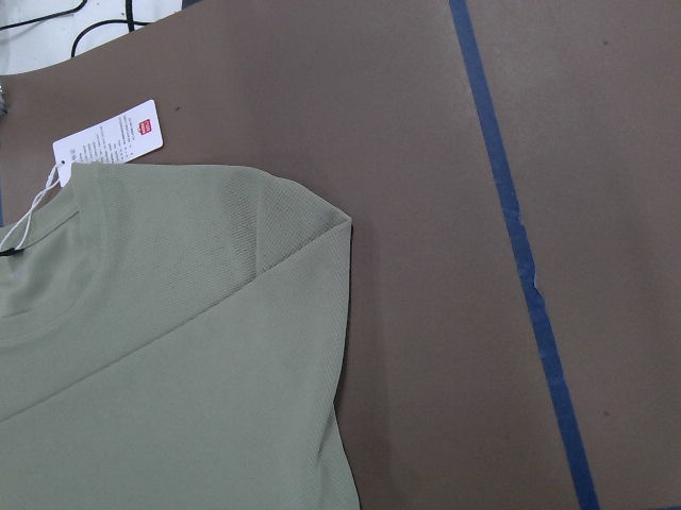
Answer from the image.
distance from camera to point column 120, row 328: 367 mm
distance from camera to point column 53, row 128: 409 mm
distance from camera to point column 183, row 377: 346 mm
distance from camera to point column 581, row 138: 292 mm
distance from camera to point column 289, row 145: 346 mm
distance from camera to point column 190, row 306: 352 mm
